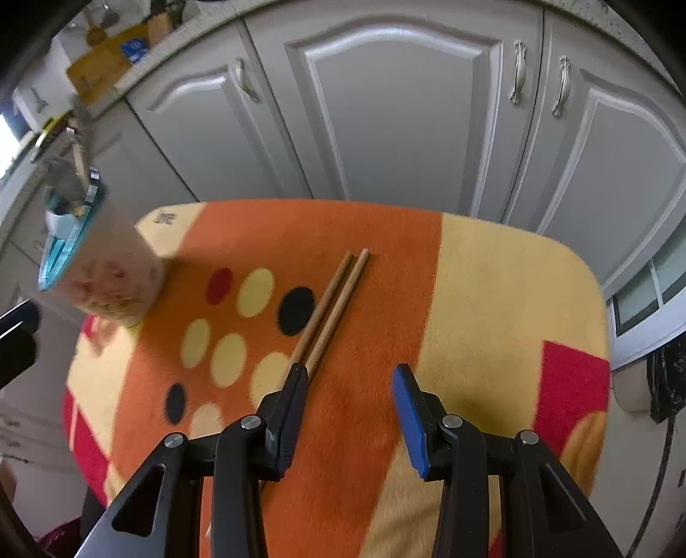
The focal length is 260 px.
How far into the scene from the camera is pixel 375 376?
0.152 m

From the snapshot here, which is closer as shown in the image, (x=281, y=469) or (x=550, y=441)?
(x=281, y=469)

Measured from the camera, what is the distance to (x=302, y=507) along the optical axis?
12.3 centimetres

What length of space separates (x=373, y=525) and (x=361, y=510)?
1.2cm

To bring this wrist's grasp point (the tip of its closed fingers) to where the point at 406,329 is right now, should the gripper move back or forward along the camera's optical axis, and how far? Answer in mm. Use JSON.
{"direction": "forward", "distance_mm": 32}

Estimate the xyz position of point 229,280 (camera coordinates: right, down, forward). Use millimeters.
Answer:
(-97, -20, 206)

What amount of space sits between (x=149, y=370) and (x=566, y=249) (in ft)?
1.239

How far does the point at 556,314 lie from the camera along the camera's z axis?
14.2 centimetres

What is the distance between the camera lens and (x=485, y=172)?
1.266ft

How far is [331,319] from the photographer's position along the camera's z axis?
17.0cm

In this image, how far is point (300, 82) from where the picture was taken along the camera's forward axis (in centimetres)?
32.6

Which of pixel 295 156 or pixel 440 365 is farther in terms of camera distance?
pixel 295 156

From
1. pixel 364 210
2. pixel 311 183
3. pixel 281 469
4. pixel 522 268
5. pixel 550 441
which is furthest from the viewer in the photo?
pixel 311 183

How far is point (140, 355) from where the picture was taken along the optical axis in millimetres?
195

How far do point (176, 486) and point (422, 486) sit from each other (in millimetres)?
125

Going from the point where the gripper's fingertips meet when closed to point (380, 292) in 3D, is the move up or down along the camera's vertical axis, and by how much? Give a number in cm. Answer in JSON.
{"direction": "up", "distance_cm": 4.4}

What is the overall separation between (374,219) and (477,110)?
30.1 cm

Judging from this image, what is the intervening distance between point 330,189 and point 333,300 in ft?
1.546

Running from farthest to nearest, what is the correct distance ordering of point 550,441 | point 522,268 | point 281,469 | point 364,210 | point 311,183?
point 311,183, point 364,210, point 522,268, point 550,441, point 281,469

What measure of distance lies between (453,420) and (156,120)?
0.818m

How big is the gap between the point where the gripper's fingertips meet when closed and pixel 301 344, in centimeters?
5.0

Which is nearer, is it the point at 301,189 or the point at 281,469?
the point at 281,469

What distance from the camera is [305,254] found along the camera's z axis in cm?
20.2

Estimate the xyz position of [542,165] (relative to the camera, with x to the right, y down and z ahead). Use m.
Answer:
(0.338, -0.238, 0.312)

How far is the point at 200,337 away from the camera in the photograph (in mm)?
189

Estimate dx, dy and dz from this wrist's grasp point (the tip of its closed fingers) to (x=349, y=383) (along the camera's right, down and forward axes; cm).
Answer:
(0.1, 1.0, 2.4)

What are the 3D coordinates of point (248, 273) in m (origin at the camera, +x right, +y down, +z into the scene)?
(-0.079, -0.025, 0.205)
